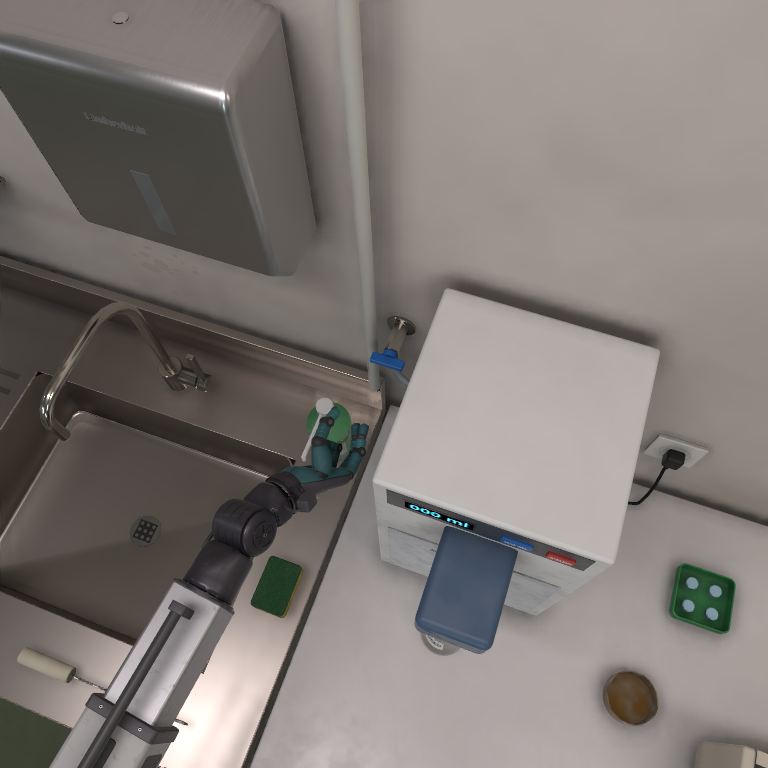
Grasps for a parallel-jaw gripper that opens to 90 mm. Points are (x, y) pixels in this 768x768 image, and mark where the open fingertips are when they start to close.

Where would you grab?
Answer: [[44, 680], [59, 652]]

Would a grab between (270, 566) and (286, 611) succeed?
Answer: No

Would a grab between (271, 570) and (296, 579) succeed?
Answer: No

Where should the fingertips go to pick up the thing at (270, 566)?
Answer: [[257, 579], [300, 596]]

